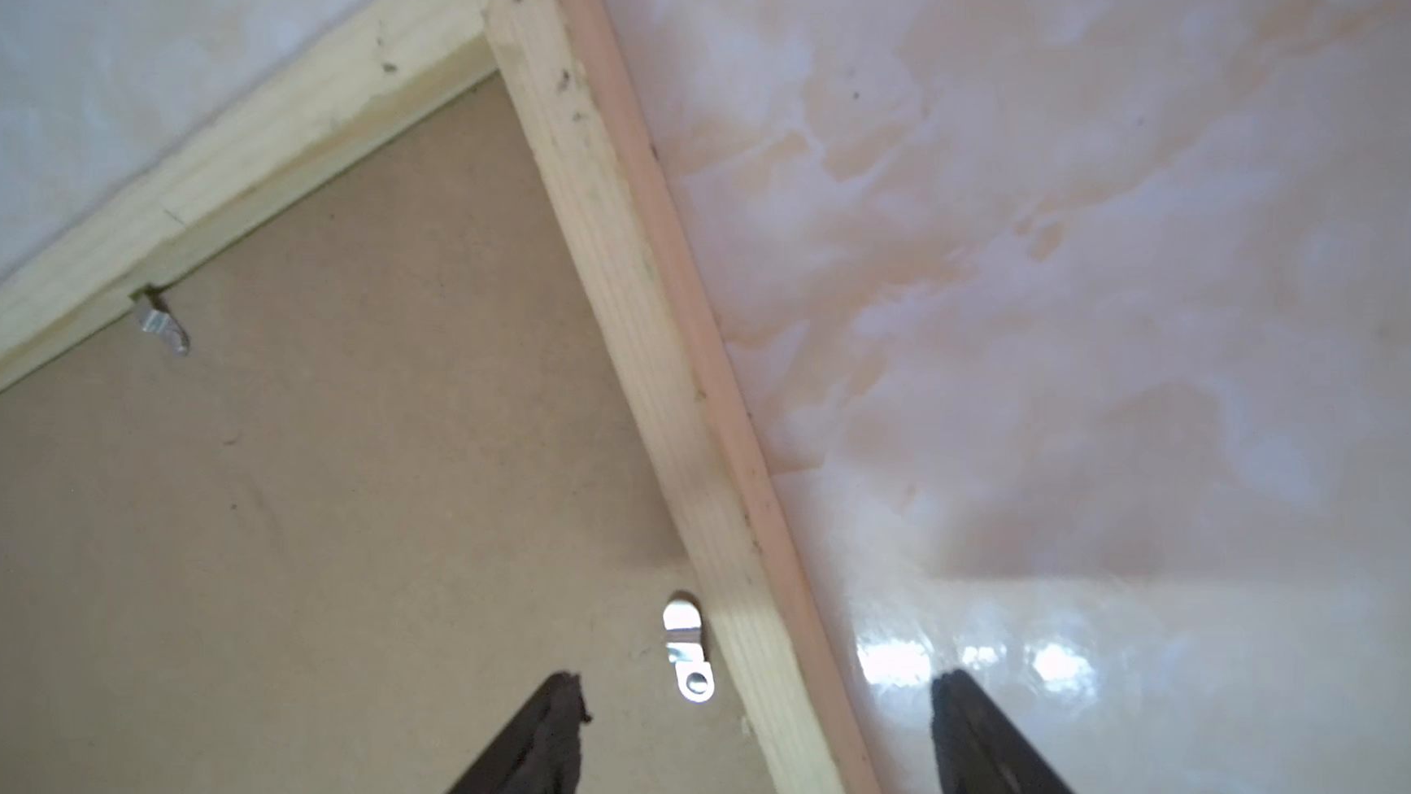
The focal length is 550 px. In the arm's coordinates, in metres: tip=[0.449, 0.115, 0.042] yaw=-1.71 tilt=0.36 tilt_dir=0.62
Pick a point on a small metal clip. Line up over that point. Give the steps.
Small metal clip: pixel (685, 622)
Going straight down, the gripper lands at: (769, 639)
Offset right in the picture: about -0.023 m
Offset up in the picture: about -0.008 m (measured in the arm's xy plane; from this camera angle, the point appears above the landing spot)
Picture right, in the arm's axes = (cos(yaw), sin(yaw)) = (cos(-1.71), sin(-1.71)) = (-0.139, -0.990)
Picture up, in the arm's axes = (-sin(yaw), cos(yaw)) = (0.990, -0.139)
Move = offset right * picture right + offset up * picture up = -0.023 * (-0.139, -0.990) + (-0.008) * (0.990, -0.139) = (-0.005, 0.024) m
Target = tip + move = (0.449, 0.115) + (-0.005, 0.024) = (0.444, 0.139) m
Distance to move = sqrt((-0.005)^2 + 0.024^2) = 0.025 m
Lined up to begin with (within 0.02 m)? 0.025 >= 0.02, so no
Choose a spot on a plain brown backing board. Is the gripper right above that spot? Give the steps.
Plain brown backing board: pixel (311, 534)
Going straight down, the gripper lands at: (769, 639)
Offset right in the picture: about -0.134 m
Offset up in the picture: about 0.000 m
Picture right, in the arm's axes = (cos(yaw), sin(yaw)) = (cos(-1.71), sin(-1.71)) = (-0.139, -0.990)
Picture up, in the arm's axes = (-sin(yaw), cos(yaw)) = (0.990, -0.139)
Move = offset right * picture right + offset up * picture up = -0.134 * (-0.139, -0.990) + 0.000 * (0.990, -0.139) = (0.019, 0.133) m
Target = tip + move = (0.449, 0.115) + (0.019, 0.133) = (0.468, 0.248) m
Distance to move = sqrt(0.019^2 + 0.133^2) = 0.134 m
Lined up (within 0.02 m)? 0.134 >= 0.02, so no
